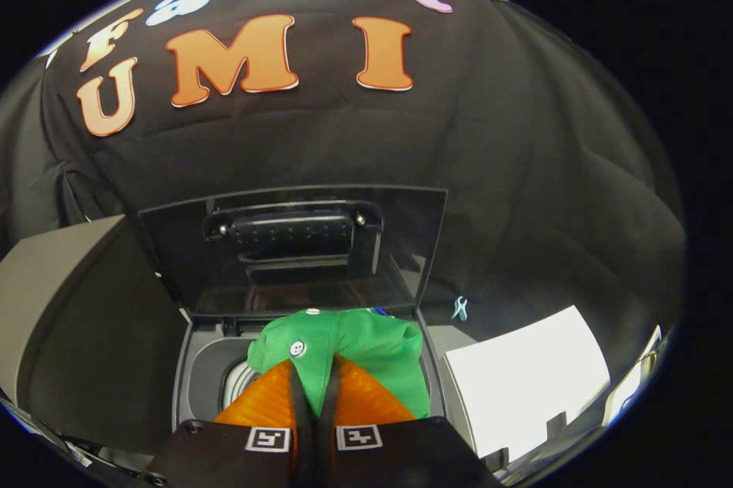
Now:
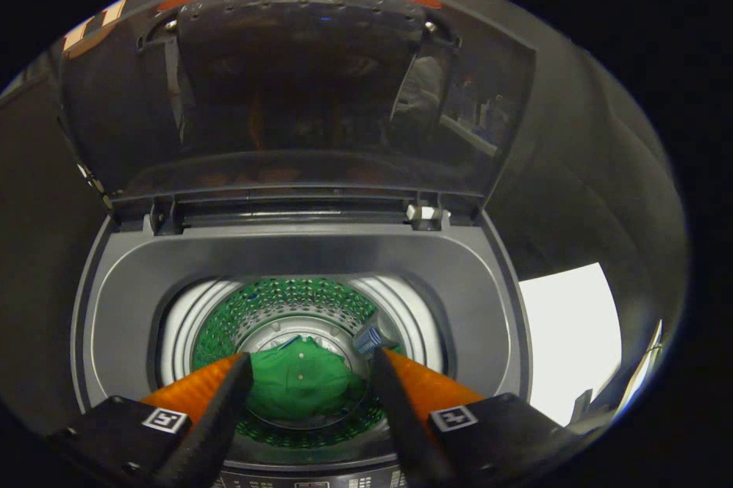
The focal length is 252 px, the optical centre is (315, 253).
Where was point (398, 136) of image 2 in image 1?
[357, 281]
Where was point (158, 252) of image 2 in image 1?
[226, 346]
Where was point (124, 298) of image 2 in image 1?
[207, 370]
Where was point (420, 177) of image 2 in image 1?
[376, 299]
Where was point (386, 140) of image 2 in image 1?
[351, 284]
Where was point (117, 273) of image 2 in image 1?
[201, 354]
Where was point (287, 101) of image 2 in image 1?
[293, 270]
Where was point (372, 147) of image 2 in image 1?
[343, 289]
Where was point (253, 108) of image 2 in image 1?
[275, 273]
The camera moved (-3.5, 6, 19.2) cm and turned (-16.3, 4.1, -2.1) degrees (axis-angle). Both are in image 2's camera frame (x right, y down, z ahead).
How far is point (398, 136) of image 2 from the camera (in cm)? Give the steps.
In image 1: (357, 281)
Lens distortion: too large to triangulate
Estimated depth ≈ 18.9 cm
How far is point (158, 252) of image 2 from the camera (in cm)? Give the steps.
In image 1: (226, 346)
Lens distortion: too large to triangulate
Estimated depth ≈ 19.6 cm
